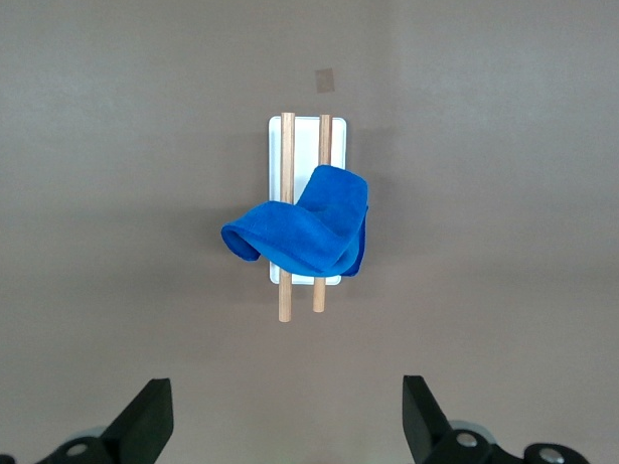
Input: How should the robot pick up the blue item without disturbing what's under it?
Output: Pinch a raised fold of the fabric and lift it gently straight up.
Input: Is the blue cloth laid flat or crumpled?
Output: Crumpled
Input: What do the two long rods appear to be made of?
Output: Wood
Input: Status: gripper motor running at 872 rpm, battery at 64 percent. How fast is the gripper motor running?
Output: 872 rpm
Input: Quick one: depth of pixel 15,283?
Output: Roughly 59.6cm
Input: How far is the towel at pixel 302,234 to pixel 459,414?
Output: Roughly 47.0cm
